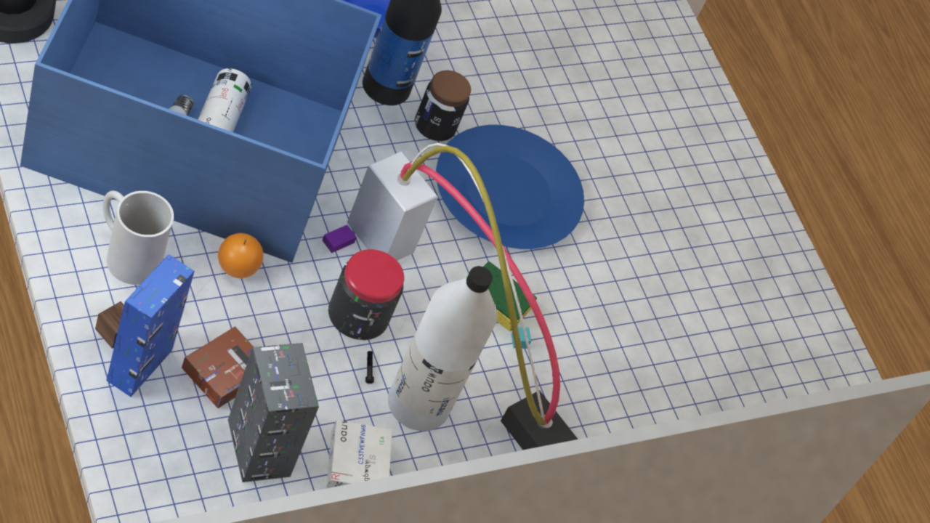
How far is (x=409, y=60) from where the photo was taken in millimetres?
2887

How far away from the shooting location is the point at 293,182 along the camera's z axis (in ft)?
8.590

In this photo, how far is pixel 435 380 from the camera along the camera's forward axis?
100.39 inches

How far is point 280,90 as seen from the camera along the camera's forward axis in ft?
9.593

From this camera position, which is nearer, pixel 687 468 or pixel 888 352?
pixel 687 468

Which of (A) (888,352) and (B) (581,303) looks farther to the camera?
(A) (888,352)

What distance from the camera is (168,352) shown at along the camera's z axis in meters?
2.603

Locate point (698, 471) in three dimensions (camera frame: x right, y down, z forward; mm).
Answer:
(329, 296, 2765)

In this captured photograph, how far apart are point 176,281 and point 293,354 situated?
172 millimetres

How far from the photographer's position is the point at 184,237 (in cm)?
272.9

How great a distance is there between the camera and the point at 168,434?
2545mm

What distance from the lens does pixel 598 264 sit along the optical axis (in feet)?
9.517

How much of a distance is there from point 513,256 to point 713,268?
12.48 inches

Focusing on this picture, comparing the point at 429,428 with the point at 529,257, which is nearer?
the point at 429,428

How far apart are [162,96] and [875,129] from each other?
2126 millimetres

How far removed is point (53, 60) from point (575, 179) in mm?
801

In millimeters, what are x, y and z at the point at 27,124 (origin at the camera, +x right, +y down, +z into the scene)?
(-591, -185, 2651)
